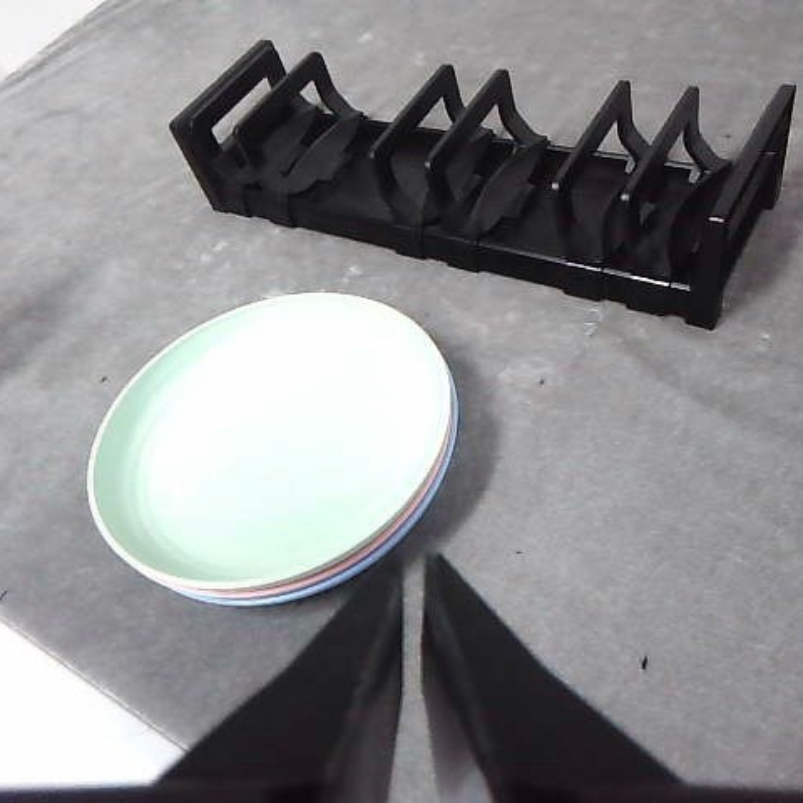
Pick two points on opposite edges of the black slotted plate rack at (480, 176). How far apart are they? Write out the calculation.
Real span: about 41.2 cm
Opposite edges: (187, 159), (772, 208)
Span in pixels = sqrt((772 - 187)^2 + (208 - 159)^2) = 587 px
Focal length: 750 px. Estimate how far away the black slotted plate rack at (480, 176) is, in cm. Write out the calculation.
Distance = focal length * real span / span in pixels = 750 * 41.2 / 587 = 52.6 cm
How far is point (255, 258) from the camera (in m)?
0.564
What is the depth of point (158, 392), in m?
0.463
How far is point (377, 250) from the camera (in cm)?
53.6
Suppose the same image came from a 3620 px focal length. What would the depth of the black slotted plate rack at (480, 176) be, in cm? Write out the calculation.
Distance = focal length * real span / span in pixels = 3620 * 41.2 / 587 = 254.1 cm
